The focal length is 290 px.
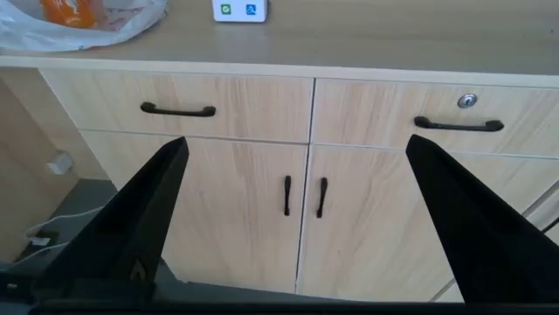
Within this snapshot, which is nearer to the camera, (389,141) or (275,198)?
(389,141)

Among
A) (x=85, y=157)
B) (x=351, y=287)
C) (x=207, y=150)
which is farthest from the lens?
(x=85, y=157)

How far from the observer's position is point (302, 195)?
585mm

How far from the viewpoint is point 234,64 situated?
0.37 metres

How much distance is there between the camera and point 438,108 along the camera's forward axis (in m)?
0.40

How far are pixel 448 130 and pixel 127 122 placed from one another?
20.15 inches

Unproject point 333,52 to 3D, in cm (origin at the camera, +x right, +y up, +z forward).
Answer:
(7.6, 14.9, 39.4)

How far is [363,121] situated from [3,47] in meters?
0.52

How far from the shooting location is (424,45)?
408 millimetres

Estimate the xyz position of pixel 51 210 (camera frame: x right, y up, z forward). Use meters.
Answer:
(-1.083, -0.238, 1.339)

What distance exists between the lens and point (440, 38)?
0.43 metres

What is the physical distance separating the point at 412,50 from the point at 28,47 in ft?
1.74

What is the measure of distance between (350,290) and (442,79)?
2.837ft

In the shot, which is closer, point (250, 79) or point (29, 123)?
point (250, 79)

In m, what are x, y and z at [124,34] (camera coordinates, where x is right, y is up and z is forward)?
(-0.223, 0.181, 0.405)

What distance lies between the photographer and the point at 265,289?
3.461 ft

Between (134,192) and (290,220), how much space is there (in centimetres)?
59.6

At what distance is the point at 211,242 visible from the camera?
0.80m

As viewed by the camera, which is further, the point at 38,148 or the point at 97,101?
the point at 38,148

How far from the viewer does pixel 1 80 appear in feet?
3.43

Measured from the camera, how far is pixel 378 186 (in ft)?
1.80

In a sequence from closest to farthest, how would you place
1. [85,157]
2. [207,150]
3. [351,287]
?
[207,150], [351,287], [85,157]

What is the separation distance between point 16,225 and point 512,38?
1.72 metres
